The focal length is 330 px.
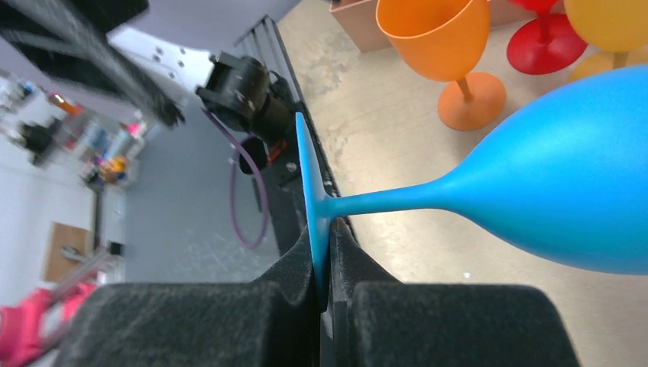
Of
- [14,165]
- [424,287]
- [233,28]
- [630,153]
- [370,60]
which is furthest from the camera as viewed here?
[14,165]

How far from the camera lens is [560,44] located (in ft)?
1.121

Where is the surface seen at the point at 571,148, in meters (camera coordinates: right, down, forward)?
(0.076, -0.013, 0.103)

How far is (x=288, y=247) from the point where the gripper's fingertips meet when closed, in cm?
31.7

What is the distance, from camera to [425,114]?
41.1cm

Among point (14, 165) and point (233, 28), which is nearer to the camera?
point (233, 28)

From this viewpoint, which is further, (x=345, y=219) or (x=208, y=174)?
(x=208, y=174)

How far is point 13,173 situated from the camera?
2.346 meters

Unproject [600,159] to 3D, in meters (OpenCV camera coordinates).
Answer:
(0.082, -0.009, 0.099)

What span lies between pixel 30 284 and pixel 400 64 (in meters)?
2.798

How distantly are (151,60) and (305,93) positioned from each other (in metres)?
0.229

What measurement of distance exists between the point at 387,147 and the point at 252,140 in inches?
10.04

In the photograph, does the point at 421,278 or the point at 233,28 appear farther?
the point at 233,28

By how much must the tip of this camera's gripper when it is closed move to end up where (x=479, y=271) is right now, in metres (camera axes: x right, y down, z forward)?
(0.148, 0.065, 0.174)

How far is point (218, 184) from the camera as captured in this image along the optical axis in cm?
58.9

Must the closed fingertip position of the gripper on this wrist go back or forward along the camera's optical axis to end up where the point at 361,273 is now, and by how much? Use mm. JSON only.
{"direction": "back", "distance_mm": 66}

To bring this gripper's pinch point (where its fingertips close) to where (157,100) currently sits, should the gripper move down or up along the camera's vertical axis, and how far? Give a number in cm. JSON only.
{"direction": "up", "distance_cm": 4.8}

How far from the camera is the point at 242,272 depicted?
48.8cm

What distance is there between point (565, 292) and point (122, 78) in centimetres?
34.6

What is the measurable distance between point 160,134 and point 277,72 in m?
0.362

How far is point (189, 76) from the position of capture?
1.337ft

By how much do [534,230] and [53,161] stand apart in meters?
1.715

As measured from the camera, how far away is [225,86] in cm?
41.2

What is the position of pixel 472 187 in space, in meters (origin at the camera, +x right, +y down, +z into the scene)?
(0.051, 0.000, 0.119)

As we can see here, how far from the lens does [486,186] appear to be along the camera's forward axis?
116mm

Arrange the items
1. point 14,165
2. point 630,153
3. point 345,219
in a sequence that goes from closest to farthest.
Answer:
point 630,153 < point 345,219 < point 14,165

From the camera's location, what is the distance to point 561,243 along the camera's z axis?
0.111 meters
